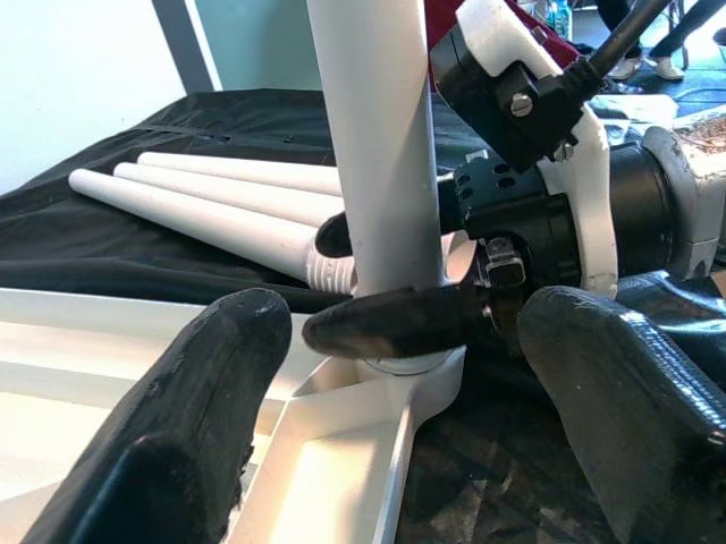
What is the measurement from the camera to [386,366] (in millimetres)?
203

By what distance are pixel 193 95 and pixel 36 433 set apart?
2.413 ft

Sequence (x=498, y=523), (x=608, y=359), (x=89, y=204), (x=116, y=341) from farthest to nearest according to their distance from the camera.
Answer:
(x=89, y=204) → (x=116, y=341) → (x=498, y=523) → (x=608, y=359)

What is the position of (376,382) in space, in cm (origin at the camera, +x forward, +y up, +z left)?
(20.2, -4.8, -0.3)

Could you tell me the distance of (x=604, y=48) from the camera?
5.06 inches

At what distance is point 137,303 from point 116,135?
570mm

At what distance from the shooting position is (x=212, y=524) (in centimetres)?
6.7

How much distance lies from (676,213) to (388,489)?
138 millimetres

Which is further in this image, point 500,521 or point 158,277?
point 158,277

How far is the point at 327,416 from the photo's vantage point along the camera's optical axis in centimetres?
20.5

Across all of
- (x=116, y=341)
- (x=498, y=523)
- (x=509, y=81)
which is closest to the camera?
(x=509, y=81)

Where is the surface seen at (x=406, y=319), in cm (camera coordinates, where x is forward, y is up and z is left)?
(16.8, -1.7, -1.4)

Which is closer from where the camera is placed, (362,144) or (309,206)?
(362,144)

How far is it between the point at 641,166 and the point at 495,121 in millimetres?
57

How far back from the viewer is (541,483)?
0.184 meters

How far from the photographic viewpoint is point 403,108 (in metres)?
0.156

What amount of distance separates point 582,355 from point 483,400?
5.81 inches

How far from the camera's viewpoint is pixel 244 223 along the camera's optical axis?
335mm

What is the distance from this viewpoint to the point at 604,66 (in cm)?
12.9

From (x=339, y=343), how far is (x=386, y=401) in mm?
42

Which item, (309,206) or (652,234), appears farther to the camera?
(309,206)

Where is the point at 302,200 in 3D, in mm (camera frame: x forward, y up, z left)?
(340, 53, 49)

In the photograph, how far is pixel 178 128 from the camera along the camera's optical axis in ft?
2.249
